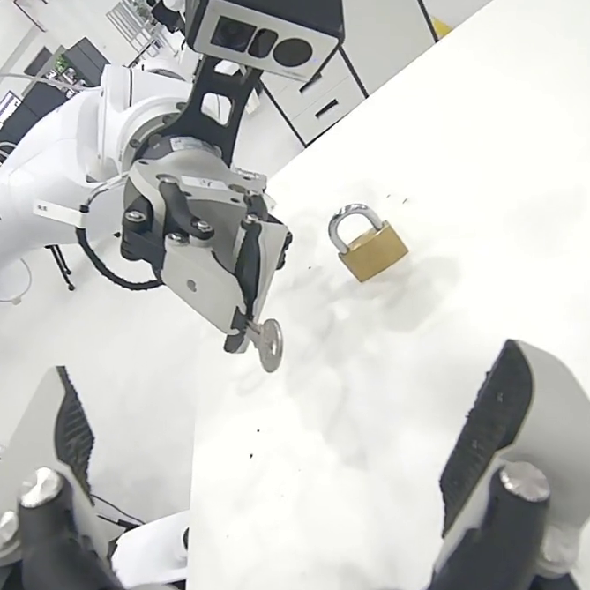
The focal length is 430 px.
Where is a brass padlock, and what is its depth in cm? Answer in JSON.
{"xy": [379, 248], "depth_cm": 32.3}
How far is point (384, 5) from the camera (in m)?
1.642
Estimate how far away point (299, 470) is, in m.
0.285
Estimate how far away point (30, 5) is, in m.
4.924
